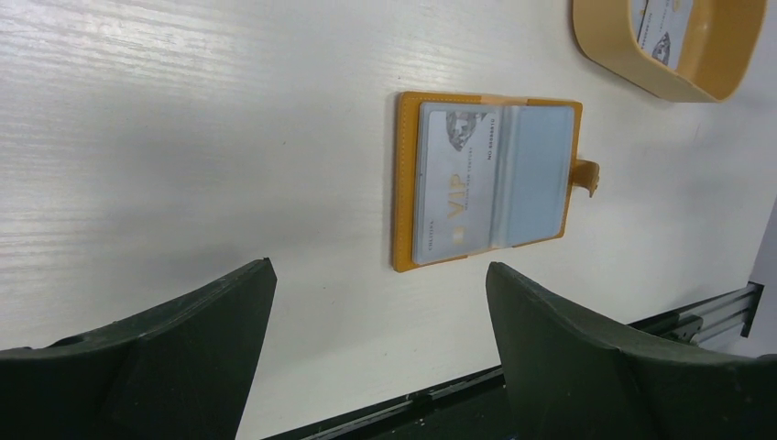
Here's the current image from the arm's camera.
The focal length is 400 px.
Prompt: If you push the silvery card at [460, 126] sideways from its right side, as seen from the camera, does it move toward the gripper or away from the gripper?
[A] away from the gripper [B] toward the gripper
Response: [B] toward the gripper

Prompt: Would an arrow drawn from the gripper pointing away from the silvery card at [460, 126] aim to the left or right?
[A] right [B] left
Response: [B] left

